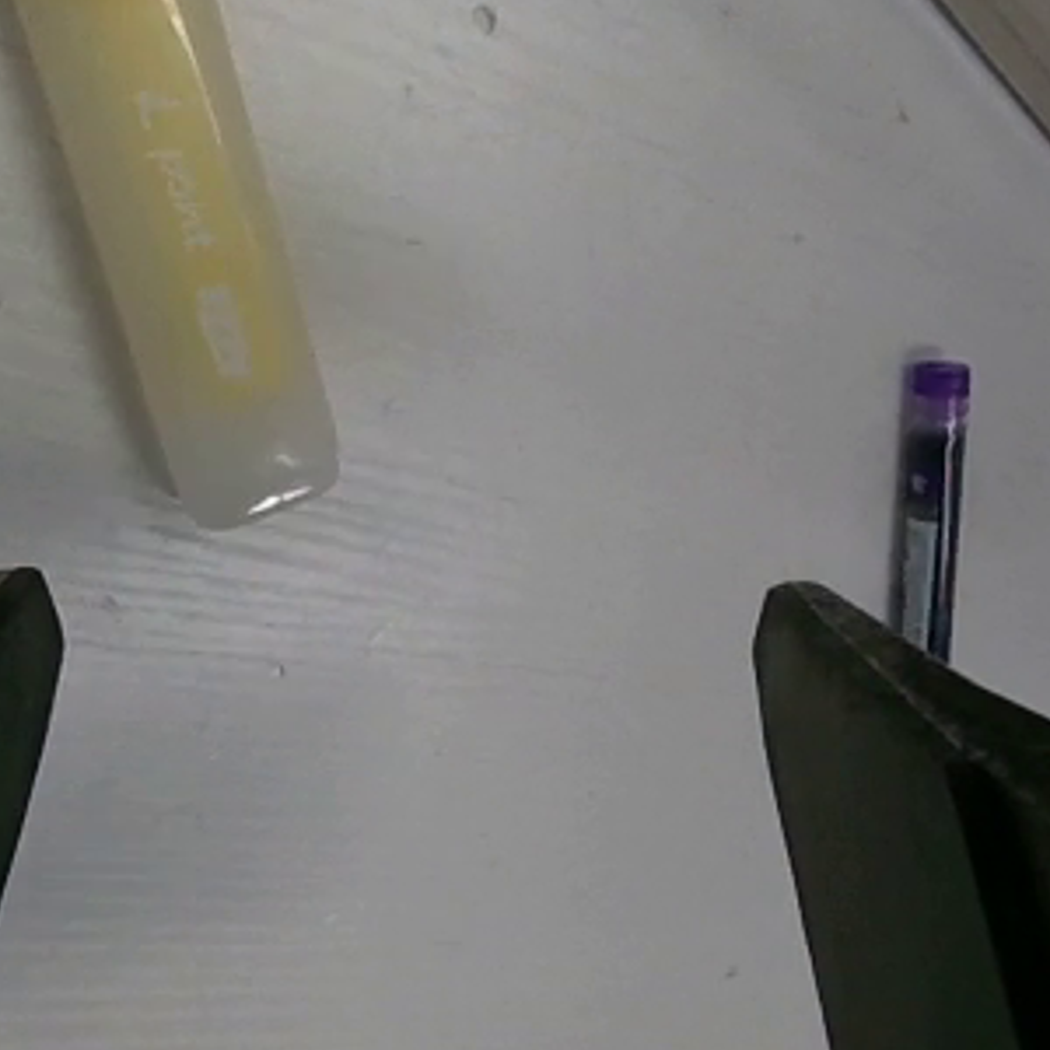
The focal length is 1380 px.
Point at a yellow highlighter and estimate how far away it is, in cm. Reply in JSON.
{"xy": [145, 127], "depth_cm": 16.9}
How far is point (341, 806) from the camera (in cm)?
22.0
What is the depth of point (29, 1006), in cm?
20.5
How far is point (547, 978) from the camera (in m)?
0.25
